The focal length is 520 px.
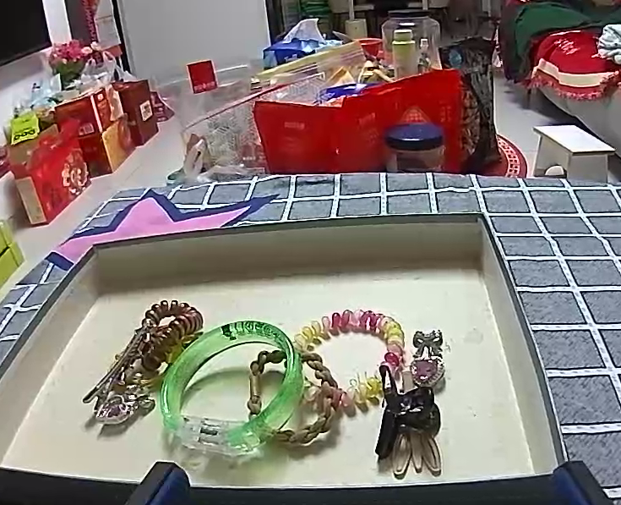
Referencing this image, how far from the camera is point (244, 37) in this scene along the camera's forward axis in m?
4.55

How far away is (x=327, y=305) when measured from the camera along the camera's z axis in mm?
319

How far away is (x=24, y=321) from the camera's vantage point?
1.204ft

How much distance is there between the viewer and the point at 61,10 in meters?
2.85

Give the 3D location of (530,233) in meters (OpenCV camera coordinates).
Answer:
(0.169, -0.019, 0.378)

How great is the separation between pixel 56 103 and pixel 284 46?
1836 mm

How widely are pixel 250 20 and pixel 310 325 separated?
476.8 centimetres

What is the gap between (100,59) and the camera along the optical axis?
8.903 feet

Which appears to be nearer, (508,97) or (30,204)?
(30,204)

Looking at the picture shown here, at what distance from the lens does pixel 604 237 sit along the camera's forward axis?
0.36 meters

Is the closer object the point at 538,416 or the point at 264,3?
the point at 538,416

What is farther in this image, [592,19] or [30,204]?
[592,19]

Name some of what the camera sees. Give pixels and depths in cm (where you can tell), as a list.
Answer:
- grey tray (246,504): 17.7 cm
- pastel bead bracelet (351,335)
- green bangle (229,386)

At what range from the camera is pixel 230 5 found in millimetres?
4397

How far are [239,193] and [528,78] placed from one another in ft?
7.63

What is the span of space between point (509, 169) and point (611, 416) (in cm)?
84.6

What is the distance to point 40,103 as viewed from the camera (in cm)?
246.4

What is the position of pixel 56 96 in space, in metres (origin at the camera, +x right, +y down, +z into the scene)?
(-1.366, -0.871, 2.477)
